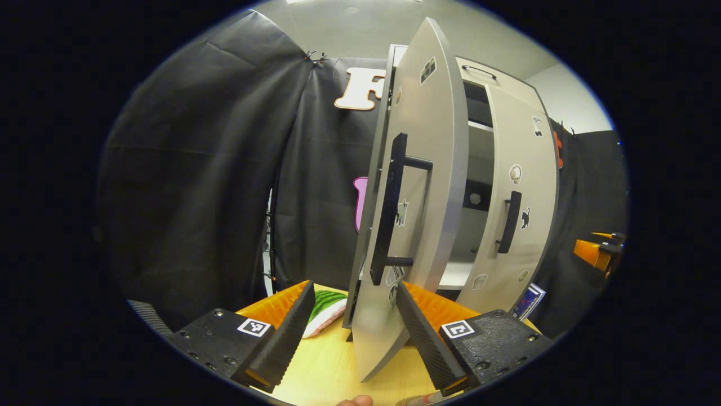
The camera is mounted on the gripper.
Operator: Taking 1000 mm as the threshold, is pixel (360, 124) beyond it from the camera? (Y/N)
Robot: N.
Operator: I'd like to know the distance between pixel (273, 160) and the watermelon-patterned coaster near (326, 307).
Robot: ~606 mm.
Operator: Give the depth of pixel (235, 190) relative to the camera.
Robot: ~453 mm.
Operator: Which is farther out, the watermelon-patterned coaster near (326, 307) or pixel (273, 160)?
Robot: Pixel (273, 160).
Operator: Can you tell how far pixel (266, 162) is from the camera?
Robot: ~573 mm.
